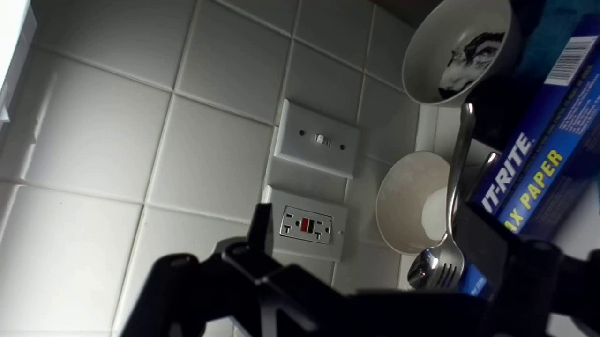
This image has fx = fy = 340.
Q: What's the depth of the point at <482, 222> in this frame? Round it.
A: 0.14 m
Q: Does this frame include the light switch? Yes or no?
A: Yes
